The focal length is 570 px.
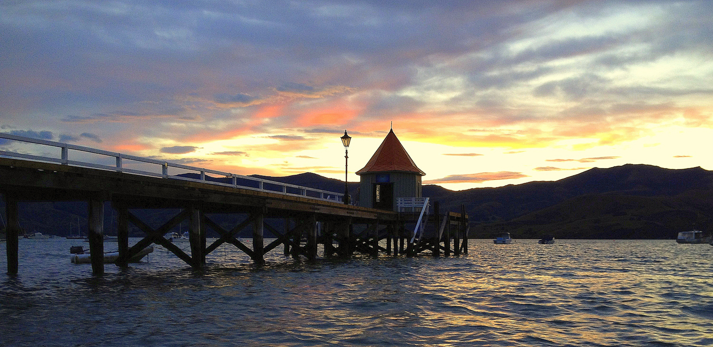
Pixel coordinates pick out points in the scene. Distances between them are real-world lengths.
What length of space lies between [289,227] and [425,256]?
10.7 meters

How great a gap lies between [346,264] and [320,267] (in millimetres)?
2730

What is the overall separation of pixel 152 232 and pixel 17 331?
42.1 feet

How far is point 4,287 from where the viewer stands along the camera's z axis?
65.8 ft

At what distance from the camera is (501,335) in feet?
41.3

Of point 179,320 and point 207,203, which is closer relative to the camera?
point 179,320

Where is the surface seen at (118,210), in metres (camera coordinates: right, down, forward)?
(-10.60, 1.65, 25.47)

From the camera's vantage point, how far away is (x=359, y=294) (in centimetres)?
1891

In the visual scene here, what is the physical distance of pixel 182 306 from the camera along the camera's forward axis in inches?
603

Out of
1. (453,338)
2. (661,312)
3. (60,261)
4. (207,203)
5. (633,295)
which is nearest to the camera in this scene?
(453,338)

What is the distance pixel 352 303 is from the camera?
16812 millimetres

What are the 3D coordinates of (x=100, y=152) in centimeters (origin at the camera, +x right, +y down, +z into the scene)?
(-852, -69, 1906)

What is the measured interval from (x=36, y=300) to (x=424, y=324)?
11032mm

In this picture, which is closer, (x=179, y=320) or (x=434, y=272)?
(x=179, y=320)

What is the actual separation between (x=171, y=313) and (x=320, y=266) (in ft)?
58.9

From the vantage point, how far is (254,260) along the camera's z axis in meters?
29.7

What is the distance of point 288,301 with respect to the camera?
1684cm

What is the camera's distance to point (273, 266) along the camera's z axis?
104 ft

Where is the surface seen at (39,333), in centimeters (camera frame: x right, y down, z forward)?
(-635, 321, 1148)

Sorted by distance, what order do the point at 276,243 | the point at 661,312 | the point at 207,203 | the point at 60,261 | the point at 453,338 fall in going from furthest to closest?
the point at 60,261
the point at 276,243
the point at 207,203
the point at 661,312
the point at 453,338

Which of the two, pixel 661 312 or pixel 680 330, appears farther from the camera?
pixel 661 312

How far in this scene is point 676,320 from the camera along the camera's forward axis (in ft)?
49.8

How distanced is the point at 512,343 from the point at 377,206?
3368 centimetres
